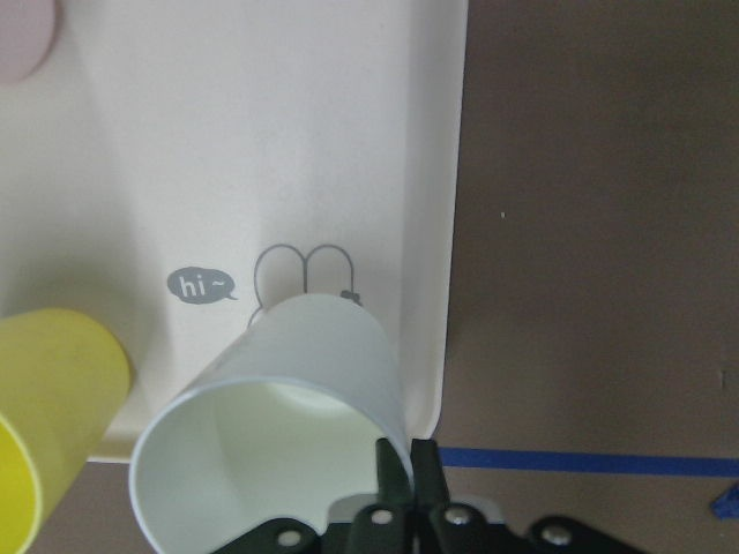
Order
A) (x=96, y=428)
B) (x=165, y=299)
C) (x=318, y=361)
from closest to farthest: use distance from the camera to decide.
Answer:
(x=318, y=361) → (x=96, y=428) → (x=165, y=299)

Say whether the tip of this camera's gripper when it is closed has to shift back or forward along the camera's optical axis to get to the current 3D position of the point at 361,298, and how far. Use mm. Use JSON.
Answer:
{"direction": "forward", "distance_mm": 68}

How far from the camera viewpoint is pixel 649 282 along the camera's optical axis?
0.736ft

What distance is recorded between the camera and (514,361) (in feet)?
0.77

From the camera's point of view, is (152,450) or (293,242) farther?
(293,242)

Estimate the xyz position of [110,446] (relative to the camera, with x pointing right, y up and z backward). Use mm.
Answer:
(-121, -77, -246)

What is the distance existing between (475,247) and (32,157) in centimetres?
18.2

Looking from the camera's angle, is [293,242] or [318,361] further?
[293,242]

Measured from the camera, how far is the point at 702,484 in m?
0.25

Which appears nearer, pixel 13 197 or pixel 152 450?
pixel 152 450

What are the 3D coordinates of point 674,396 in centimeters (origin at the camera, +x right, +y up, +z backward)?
(13.5, -5.2, -23.9)

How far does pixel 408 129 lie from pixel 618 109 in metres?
0.08

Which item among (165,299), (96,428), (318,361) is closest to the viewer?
(318,361)

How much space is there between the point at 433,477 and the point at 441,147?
0.13 m

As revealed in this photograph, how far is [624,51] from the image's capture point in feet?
0.65

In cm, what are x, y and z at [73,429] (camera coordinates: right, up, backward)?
(-10.1, -5.1, -18.1)

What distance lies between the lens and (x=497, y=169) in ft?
0.70

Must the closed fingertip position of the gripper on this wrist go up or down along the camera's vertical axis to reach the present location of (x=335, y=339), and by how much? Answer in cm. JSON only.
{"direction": "up", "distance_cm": 3.8}

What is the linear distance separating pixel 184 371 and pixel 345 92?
0.14 m

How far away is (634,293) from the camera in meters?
0.23

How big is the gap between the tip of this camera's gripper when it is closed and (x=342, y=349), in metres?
0.04

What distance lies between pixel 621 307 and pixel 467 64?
0.12m

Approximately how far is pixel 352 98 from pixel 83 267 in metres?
0.13

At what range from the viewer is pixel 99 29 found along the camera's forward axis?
0.20 m

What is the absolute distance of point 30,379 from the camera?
0.17 m

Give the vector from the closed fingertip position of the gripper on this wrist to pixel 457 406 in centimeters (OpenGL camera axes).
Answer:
(2.6, 0.0, -8.3)

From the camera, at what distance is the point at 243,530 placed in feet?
0.55
